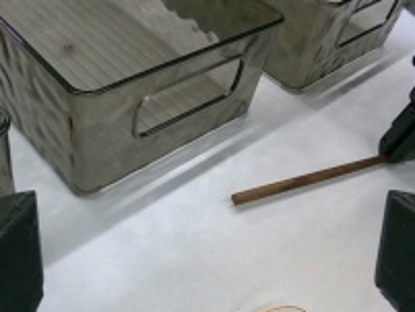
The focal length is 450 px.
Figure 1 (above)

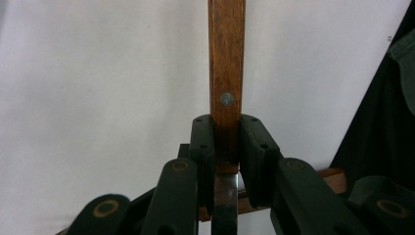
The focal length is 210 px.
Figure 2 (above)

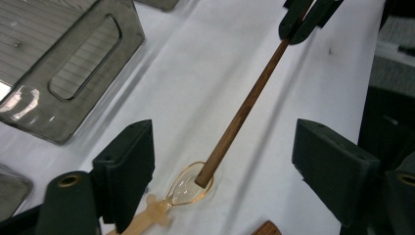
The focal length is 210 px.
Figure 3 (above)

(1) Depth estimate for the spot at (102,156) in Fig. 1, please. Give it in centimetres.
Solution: Relative to the camera, the spot at (102,156) in Fig. 1 sits at a depth of 23.6 cm.
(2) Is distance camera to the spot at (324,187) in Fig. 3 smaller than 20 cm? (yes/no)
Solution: yes
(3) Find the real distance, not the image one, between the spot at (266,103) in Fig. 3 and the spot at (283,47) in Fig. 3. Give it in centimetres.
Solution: The segment joining the spot at (266,103) in Fig. 3 and the spot at (283,47) in Fig. 3 has a length of 6.9 cm.
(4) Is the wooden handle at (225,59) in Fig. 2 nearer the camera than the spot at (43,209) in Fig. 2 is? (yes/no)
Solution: yes
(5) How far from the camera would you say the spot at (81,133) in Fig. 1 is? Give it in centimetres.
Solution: Relative to the camera, the spot at (81,133) in Fig. 1 sits at a depth of 21.6 cm.
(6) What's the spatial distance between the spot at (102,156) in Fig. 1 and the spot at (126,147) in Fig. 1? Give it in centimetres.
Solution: The distance separating the spot at (102,156) in Fig. 1 and the spot at (126,147) in Fig. 1 is roughly 1.7 cm.
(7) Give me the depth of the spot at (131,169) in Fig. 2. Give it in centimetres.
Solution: The scene depth at the spot at (131,169) in Fig. 2 is 13.7 cm.
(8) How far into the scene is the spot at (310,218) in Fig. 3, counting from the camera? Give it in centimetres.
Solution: Looking through the camera, the spot at (310,218) in Fig. 3 is about 17.1 cm away.
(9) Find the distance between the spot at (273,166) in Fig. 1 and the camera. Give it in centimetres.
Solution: The z-distance from the camera to the spot at (273,166) in Fig. 1 is 30.2 cm.
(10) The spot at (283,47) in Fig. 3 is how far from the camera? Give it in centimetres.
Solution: The distance from the camera to the spot at (283,47) in Fig. 3 is 15.6 cm.
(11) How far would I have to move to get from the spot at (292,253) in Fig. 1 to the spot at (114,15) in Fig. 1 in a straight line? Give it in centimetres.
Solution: Going straight from the spot at (292,253) in Fig. 1 to the spot at (114,15) in Fig. 1 covers 25.6 cm.
